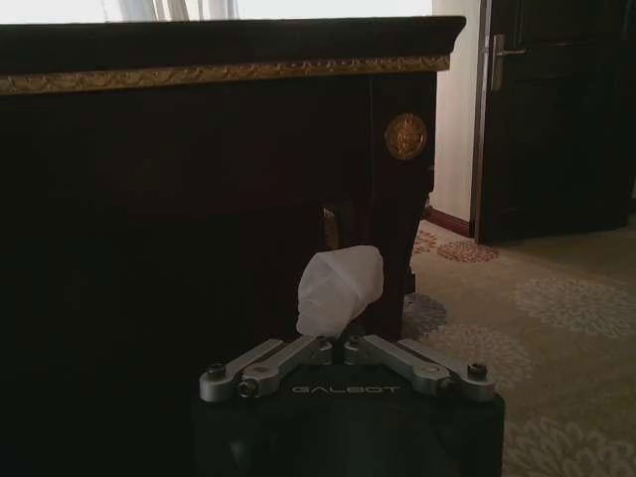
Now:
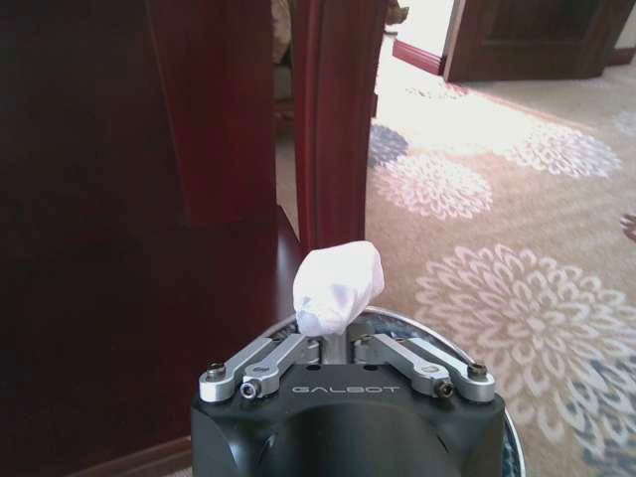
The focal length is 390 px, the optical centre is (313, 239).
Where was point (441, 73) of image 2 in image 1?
[472, 235]
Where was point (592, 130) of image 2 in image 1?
[625, 284]
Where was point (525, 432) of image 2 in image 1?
out of view
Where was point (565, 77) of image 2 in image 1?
[591, 228]
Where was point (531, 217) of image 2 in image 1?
[572, 385]
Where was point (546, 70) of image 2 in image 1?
[570, 225]
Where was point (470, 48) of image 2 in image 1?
[494, 215]
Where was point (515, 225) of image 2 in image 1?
[557, 394]
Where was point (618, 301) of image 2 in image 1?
out of view
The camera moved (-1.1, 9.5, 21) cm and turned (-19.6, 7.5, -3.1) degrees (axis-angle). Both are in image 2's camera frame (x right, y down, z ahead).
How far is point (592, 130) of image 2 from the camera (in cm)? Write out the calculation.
Match in image 1: (625, 284)
Lens distortion: small
With the camera's turn undone = (625, 284) rotated by (19.6, -7.5, 3.1) degrees = (553, 165)
Shift in x = 553 − 592 = -39 px
Pixels from centre = 553 − 313 = 240 px
Depth = (focal length × move right − pixels from centre × move ahead) ÷ shift = (390 × (-1.1) − 240 × 21) ÷ (-39) = (-429 − 5040) ÷ (-39) = -5469 ÷ (-39) = 140.2 cm
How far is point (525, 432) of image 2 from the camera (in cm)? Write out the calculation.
Match in image 1: out of view, so can't triangulate
Estimated depth ≈ 53.7 cm
